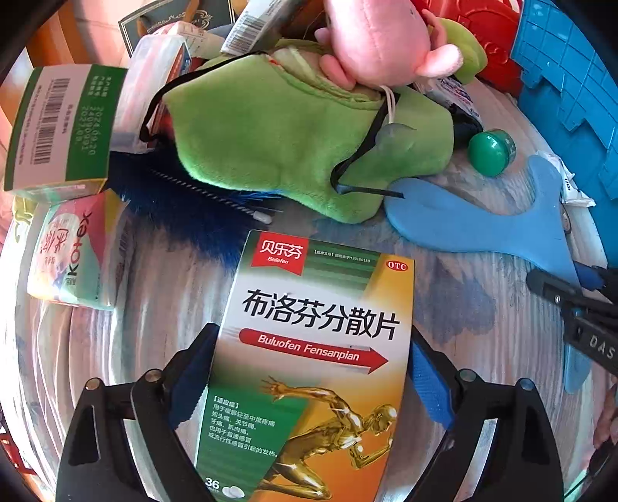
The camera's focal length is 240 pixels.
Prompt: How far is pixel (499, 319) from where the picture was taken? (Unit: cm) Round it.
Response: 13 cm from the camera.

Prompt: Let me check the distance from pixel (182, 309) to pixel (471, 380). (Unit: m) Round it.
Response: Around 0.15 m.

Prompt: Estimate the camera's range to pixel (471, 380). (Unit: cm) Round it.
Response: It's roughly 6 cm from the lens.

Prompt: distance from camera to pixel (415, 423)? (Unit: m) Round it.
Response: Pixel (415, 423) sits about 0.10 m away.

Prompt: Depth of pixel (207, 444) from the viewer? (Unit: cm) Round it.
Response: 7 cm or so.

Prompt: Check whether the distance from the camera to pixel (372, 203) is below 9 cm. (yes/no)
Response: no

